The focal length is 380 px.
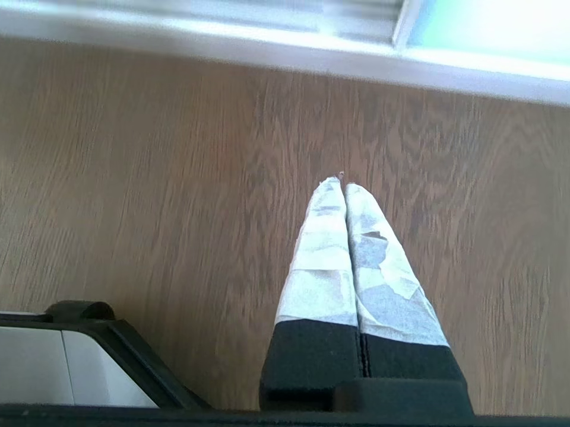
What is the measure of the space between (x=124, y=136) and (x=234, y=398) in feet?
1.538

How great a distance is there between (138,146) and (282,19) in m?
0.319

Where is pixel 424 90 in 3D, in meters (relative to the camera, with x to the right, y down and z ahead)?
(0.242, -0.213, 0.646)

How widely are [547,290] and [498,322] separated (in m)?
0.098

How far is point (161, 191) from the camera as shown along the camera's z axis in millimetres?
649

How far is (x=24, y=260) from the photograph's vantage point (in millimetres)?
648

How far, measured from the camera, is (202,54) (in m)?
0.672

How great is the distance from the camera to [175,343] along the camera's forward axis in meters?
0.612

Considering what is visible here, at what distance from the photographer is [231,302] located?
0.616 metres

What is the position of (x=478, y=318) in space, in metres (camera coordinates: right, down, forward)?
(0.312, 0.169, 0.592)

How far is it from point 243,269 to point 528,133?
0.533 metres

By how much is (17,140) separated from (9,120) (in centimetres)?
4.2

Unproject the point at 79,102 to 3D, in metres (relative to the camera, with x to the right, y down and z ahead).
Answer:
(-0.354, -0.193, 0.682)

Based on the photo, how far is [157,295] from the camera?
625mm

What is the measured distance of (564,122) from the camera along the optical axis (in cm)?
62.6

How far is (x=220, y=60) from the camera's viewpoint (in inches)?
26.60

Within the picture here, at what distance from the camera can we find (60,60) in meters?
0.696

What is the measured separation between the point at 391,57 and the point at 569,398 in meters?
0.609
